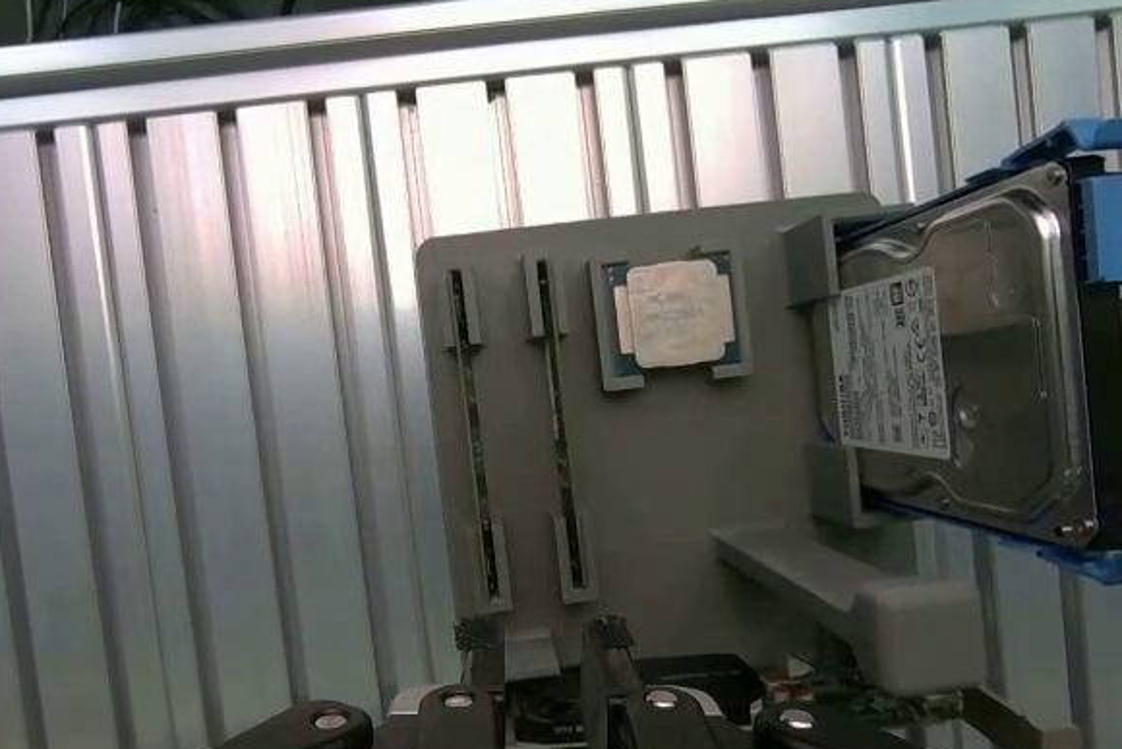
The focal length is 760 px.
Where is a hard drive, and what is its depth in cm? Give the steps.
Location: (952, 335)
Opposite edges: (967, 192), (967, 521)
Span in the image = 521 − 192 = 329 px
Real span ≈ 10.1 cm
Distance = focal length × real span ÷ span in the image = 760 × 10.1 ÷ 329 = 23.3 cm
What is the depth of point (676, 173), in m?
0.34
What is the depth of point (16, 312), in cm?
33.4
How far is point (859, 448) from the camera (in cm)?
29.9
